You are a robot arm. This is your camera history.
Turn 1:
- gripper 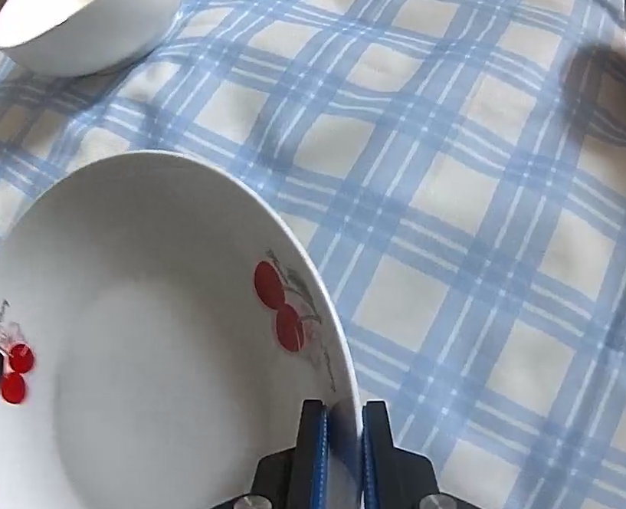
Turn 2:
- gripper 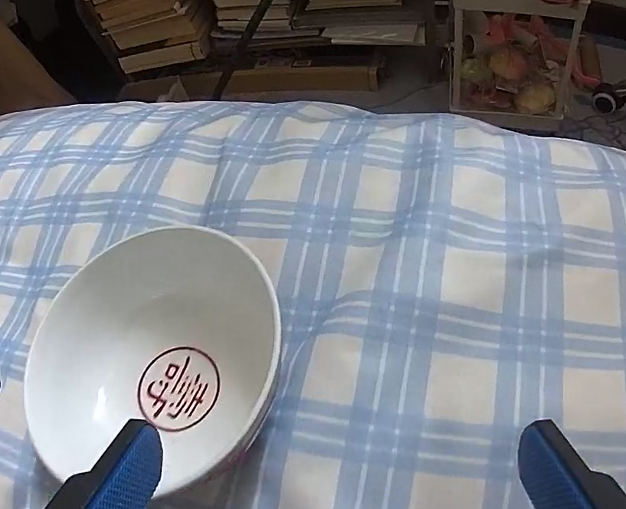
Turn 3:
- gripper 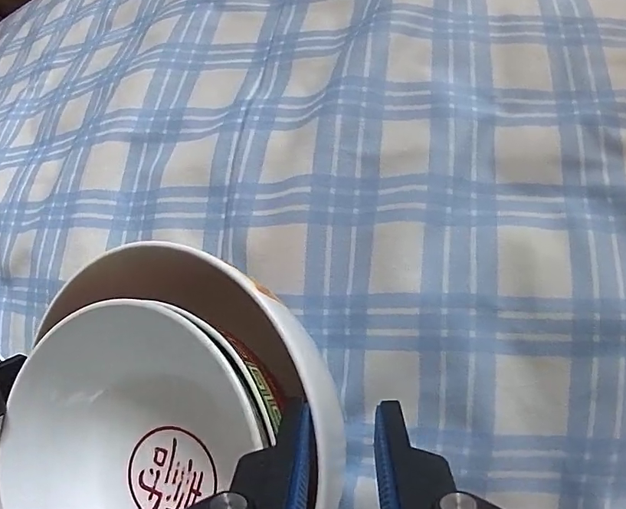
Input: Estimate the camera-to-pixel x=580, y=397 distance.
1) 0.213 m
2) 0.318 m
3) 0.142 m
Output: 3
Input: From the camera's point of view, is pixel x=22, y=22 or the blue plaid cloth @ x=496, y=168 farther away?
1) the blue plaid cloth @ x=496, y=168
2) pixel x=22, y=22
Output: 2
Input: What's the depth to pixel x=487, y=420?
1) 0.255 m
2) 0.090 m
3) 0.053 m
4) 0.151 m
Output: 4
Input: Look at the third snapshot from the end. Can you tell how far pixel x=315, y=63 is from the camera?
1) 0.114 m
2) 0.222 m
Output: 2
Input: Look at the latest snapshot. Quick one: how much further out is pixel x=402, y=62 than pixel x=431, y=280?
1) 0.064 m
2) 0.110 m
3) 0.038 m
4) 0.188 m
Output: 3
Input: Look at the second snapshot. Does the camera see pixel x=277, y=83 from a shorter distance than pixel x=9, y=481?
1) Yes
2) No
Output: 2
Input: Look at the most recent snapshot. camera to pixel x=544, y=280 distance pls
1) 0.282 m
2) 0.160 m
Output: 2
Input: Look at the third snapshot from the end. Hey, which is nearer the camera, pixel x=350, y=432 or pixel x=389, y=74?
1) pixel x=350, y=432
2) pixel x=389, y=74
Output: 1
